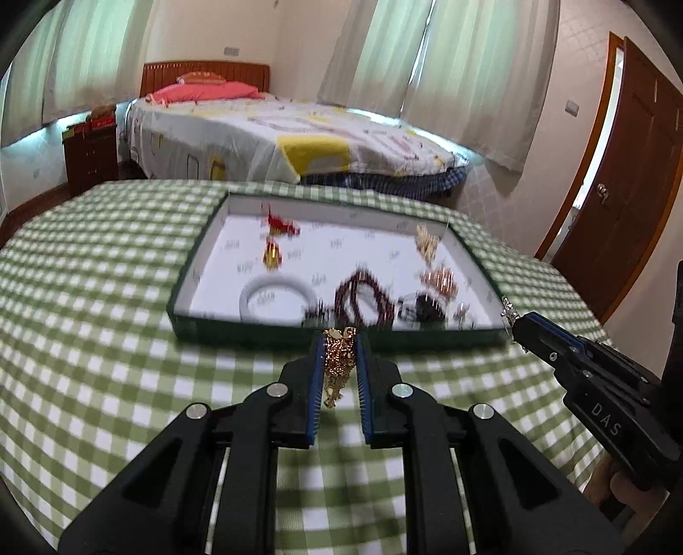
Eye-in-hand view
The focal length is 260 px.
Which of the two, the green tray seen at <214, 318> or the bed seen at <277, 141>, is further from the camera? The bed
